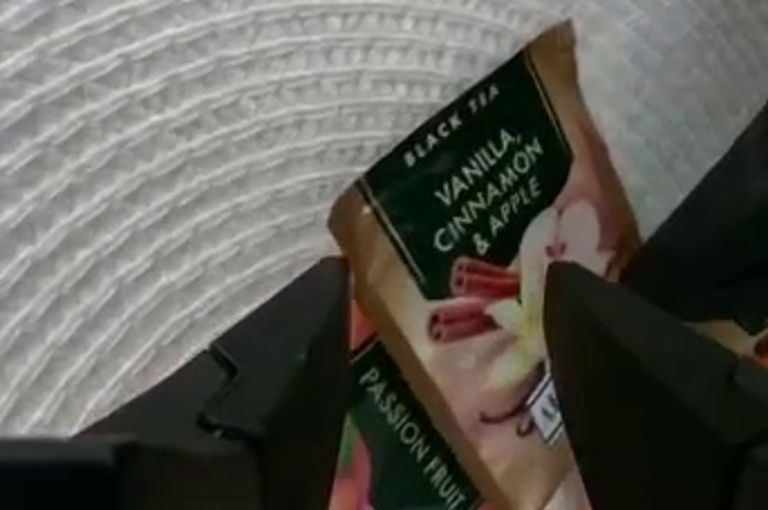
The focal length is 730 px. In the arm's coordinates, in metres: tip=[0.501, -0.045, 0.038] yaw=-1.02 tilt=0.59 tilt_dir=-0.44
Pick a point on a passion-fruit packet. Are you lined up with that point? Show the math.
Passion-fruit packet: pixel (390, 477)
Spot straight below the gripper: (403, 278)
Gap right in the image ≈ -0.002 m
Gap up in the image ≈ -0.035 m
Image right, in the arm's axes = (cos(yaw), sin(yaw)) = (cos(-1.02), sin(-1.02)) = (0.523, -0.852)
Image up, in the arm's axes = (-sin(yaw), cos(yaw)) = (0.852, 0.523)
Move = gap right * image right + gap up * image up = -0.002 * (0.523, -0.852) + (-0.035) * (0.852, 0.523) = (-0.031, -0.017) m
Goal = tip + move = (0.501, -0.045) + (-0.031, -0.017) = (0.470, -0.062) m
Length of the move = sqrt((-0.031)^2 + (-0.017)^2) = 0.035 m
Lined up (within 0.02 m)? 0.035 >= 0.02, so no
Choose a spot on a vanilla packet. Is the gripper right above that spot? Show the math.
Vanilla packet: pixel (484, 211)
Spot straight below the gripper: (403, 278)
Gap right in the image ≈ 0.017 m
Gap up in the image ≈ 0.011 m
Image right, in the arm's axes = (cos(yaw), sin(yaw)) = (cos(-1.02), sin(-1.02)) = (0.523, -0.852)
Image up, in the arm's axes = (-sin(yaw), cos(yaw)) = (0.852, 0.523)
Move = gap right * image right + gap up * image up = 0.017 * (0.523, -0.852) + 0.011 * (0.852, 0.523) = (0.018, -0.009) m
Goal = tip + move = (0.501, -0.045) + (0.018, -0.009) = (0.519, -0.054) m
Length of the move = sqrt(0.018^2 + (-0.009)^2) = 0.02012 m
Lined up (within 0.02 m)? 0.02012 >= 0.02, so no
